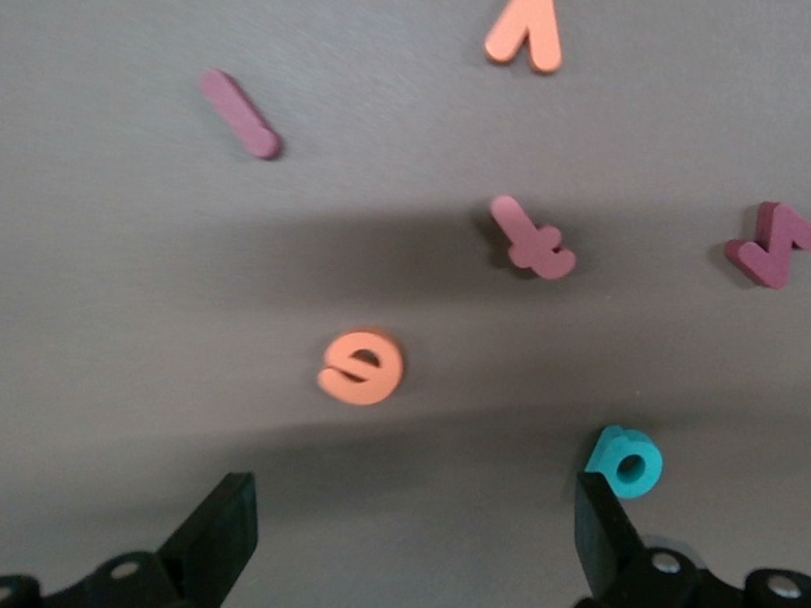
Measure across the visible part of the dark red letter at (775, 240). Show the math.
Real size ≈ 2.6 cm
Opposite edges: (747, 274), (798, 214)
Size in the image = √((798 - 747)² + (274 - 214)²) = 79 px
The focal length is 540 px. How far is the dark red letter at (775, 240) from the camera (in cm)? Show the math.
Distance from the camera = focal length × real size / size in the image = 540 × 2.6 / 79 = 17.8 cm
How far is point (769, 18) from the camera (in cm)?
17.0
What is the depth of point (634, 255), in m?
0.183
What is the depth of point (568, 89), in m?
0.169
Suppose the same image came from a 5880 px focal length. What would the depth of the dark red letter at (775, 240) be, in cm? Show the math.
Distance from the camera = focal length × real size / size in the image = 5880 × 2.6 / 79 = 193.5 cm
